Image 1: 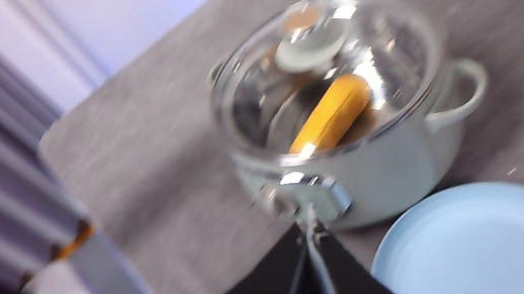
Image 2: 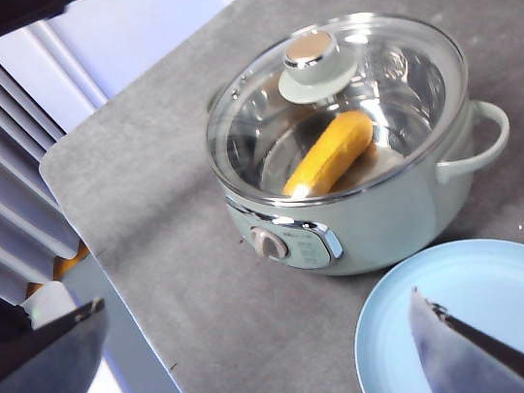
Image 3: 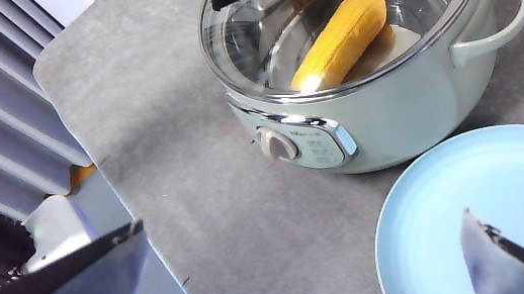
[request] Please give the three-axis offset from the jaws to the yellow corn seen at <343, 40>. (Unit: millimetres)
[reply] Right 32 mm, up 12 mm, forward 300 mm.
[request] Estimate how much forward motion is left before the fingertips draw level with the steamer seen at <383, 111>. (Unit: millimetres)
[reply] 203 mm.
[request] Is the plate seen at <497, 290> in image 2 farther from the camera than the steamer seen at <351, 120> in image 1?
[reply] No.
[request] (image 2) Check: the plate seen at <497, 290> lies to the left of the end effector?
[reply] No.
